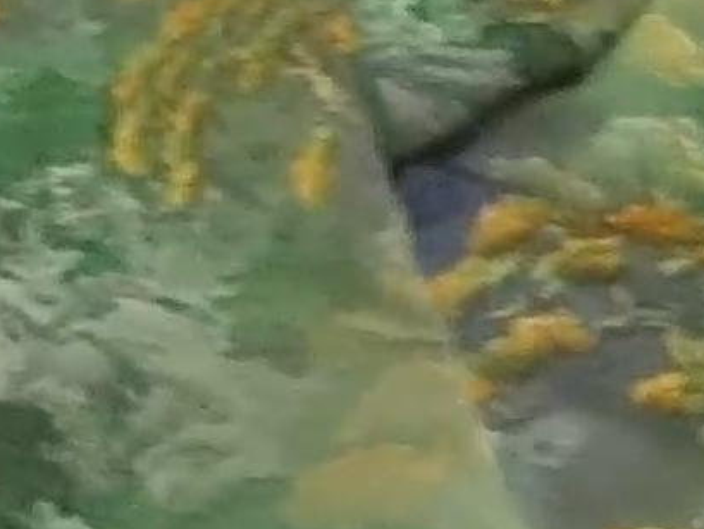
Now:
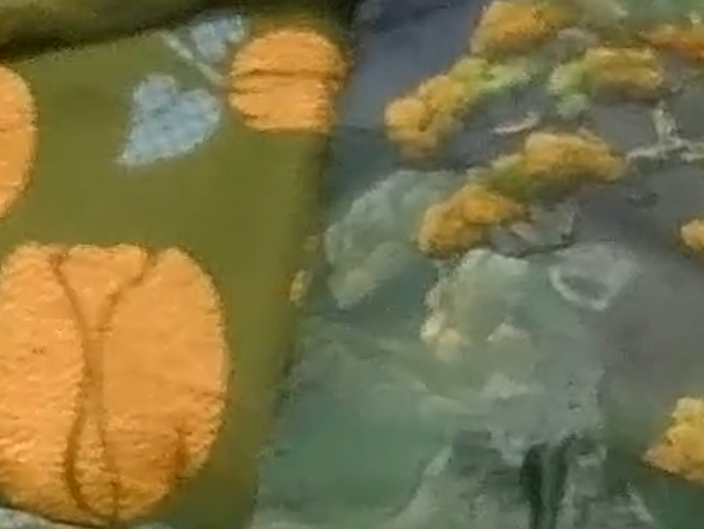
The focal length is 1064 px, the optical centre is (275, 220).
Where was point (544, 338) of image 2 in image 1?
[507, 492]
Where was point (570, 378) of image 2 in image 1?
[524, 521]
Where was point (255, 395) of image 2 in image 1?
out of view
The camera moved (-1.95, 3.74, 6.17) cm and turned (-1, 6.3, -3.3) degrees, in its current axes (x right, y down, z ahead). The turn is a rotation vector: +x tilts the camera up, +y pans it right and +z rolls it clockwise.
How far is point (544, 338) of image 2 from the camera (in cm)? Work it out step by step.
Match in image 1: (507, 492)
Lens distortion: too large to triangulate
Depth ~ 16.3 cm
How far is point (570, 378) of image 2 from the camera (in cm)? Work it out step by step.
Match in image 1: (524, 521)
Lens distortion: too large to triangulate
Depth ~ 15.8 cm
